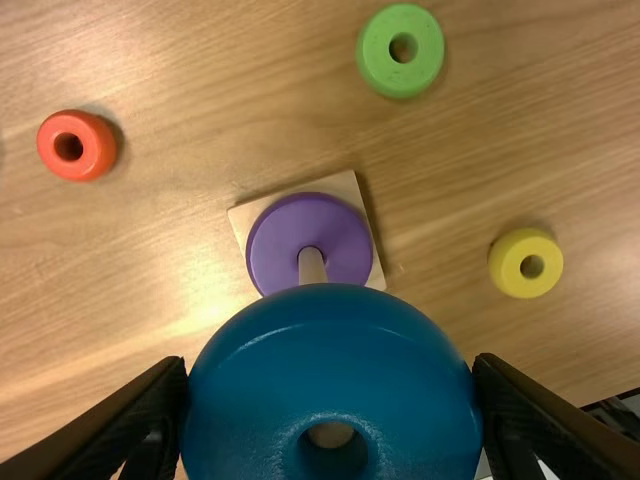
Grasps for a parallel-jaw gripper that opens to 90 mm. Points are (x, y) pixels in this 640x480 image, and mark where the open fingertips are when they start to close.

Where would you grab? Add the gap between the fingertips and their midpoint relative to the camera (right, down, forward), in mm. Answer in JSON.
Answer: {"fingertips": [[77, 92], [90, 197]], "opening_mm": 65, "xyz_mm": [-152, -58, 247]}

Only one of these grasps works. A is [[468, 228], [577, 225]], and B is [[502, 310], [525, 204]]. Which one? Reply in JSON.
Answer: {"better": "B", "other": "slips"}

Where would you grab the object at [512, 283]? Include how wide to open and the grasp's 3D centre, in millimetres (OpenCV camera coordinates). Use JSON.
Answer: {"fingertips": [[492, 301], [546, 216]], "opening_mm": 71, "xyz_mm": [139, 16, 278]}

